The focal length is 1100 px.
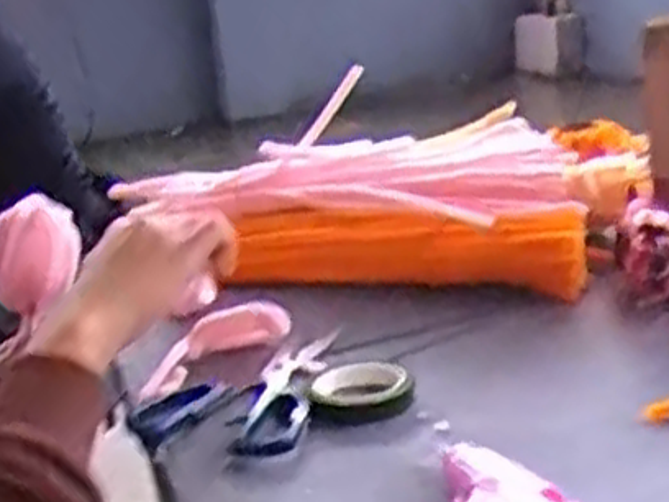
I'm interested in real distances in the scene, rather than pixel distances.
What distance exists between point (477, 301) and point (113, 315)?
0.850 feet

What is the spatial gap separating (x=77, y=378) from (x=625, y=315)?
0.36m

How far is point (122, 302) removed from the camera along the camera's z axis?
0.63 meters

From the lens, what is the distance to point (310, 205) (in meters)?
0.80

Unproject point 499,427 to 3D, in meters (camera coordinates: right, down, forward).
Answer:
(0.086, 0.092, 0.578)

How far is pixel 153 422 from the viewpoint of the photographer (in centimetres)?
60.4

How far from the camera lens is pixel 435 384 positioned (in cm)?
64.5

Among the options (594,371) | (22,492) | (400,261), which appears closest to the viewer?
(22,492)

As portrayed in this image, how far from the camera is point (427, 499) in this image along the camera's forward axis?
0.52 meters

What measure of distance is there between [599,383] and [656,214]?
14.0 centimetres

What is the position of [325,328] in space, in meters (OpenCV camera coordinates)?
(-0.006, 0.051, 0.721)

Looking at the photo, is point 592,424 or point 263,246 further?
point 263,246

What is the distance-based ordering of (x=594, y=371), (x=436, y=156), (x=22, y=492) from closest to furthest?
(x=22, y=492) < (x=594, y=371) < (x=436, y=156)

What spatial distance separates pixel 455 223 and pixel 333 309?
3.94 inches

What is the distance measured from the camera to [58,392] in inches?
23.95

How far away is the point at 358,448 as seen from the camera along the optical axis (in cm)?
57.5

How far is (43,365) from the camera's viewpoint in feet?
1.95

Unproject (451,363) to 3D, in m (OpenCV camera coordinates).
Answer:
(0.073, 0.070, 0.689)

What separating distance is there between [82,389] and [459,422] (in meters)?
0.21

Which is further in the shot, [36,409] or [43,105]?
[43,105]

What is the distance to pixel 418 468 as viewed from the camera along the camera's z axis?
1.816ft

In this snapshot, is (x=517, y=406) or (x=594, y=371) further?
(x=594, y=371)
